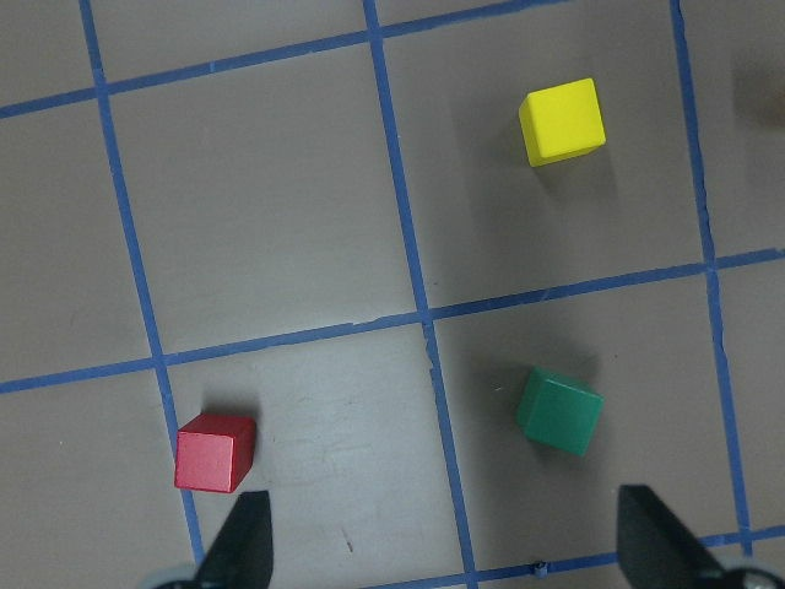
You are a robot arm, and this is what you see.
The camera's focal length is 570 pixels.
> Suppose the block located at column 214, row 457 is pushed on its right side, camera view. Does it slide toward the yellow cube located at column 562, row 128?
no
> If this photo were printed and then turned round through a full circle, which side would the yellow cube located at column 562, row 128 be on, left or right?
right
> If the green cube located at column 559, row 410 and the block located at column 214, row 457 traded places, would the green cube located at column 559, row 410 end up to the left or right of the block located at column 214, row 457?
left
> Would tapping the green cube located at column 559, row 410 from the left move it closer to the middle of the image?
no
> If the image is revealed gradually from the bottom up, which of the green cube located at column 559, row 410 or the yellow cube located at column 562, row 128 appears first?
the green cube
